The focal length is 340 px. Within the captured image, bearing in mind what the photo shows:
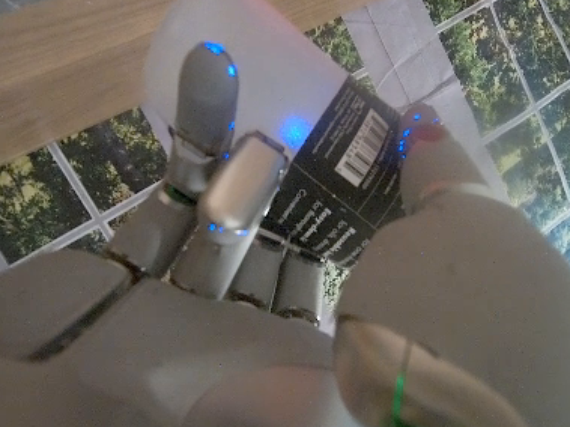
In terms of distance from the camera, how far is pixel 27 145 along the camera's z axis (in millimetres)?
413

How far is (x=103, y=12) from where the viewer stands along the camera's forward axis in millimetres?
255

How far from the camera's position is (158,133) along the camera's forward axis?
474 mm

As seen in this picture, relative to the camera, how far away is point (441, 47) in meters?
0.572

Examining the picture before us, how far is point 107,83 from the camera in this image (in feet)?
1.190

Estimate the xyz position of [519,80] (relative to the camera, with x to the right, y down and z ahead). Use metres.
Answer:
(0.434, -0.227, 0.606)

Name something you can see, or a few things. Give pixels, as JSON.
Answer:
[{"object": "white bottle", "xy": [263, 104]}]

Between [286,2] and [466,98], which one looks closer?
[286,2]

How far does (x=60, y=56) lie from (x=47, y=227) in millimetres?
255

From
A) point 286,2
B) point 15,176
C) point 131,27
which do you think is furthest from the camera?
point 15,176

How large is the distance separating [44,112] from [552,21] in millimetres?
840

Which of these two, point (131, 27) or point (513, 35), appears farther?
point (513, 35)

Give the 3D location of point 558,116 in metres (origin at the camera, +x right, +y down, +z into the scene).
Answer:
(0.524, -0.171, 0.623)

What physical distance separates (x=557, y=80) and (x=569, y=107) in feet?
0.177

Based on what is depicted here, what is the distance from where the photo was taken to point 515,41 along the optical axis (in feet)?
1.990

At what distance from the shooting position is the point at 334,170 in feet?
0.368

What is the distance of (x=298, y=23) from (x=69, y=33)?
0.297 meters

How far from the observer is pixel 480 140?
1.918 ft
